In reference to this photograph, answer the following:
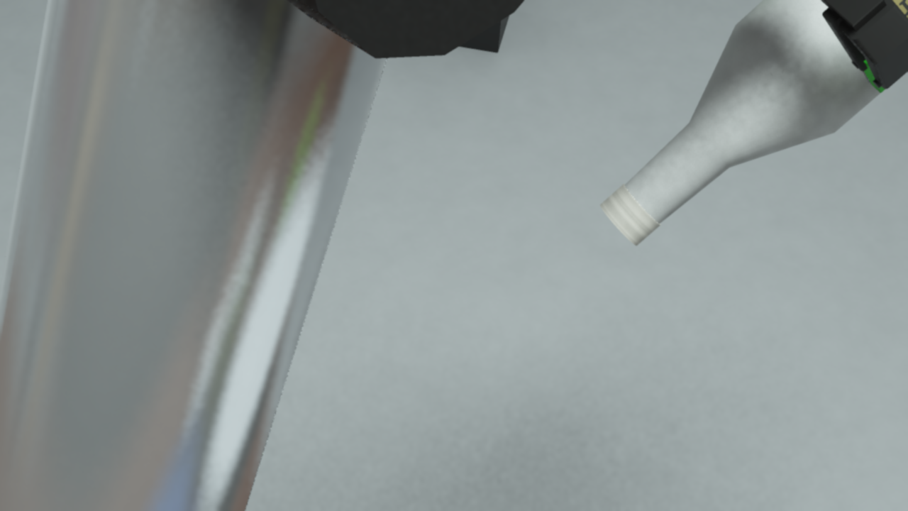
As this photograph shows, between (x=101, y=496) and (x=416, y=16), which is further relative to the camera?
(x=101, y=496)

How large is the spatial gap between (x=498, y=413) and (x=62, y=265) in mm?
1420

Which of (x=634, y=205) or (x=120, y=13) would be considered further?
(x=634, y=205)

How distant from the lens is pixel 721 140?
0.603 meters

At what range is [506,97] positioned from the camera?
2.151m

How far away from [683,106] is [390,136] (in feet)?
1.793

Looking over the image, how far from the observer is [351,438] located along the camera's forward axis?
1.612 metres

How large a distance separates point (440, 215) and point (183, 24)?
66.85 inches

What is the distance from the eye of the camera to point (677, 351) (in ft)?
5.740

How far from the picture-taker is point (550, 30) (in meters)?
2.303

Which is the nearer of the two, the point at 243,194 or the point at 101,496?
the point at 243,194

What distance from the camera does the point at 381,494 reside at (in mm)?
1553

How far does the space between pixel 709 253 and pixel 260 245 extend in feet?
5.572

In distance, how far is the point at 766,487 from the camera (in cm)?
159.1

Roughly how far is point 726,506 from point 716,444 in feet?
0.326

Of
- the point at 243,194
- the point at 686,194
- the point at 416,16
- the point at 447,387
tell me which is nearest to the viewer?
the point at 416,16

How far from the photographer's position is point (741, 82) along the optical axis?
59.0 cm

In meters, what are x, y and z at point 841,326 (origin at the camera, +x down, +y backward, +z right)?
(0.109, -1.800, 0.595)

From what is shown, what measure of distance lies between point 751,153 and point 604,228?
52.05 inches

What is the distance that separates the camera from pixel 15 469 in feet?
0.949

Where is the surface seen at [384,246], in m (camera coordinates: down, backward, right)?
(-0.014, -1.871, -0.110)

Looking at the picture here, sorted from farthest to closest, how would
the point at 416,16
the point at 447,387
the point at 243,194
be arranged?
the point at 447,387, the point at 243,194, the point at 416,16

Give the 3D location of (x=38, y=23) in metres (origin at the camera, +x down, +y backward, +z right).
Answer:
(-0.442, -2.237, -0.792)
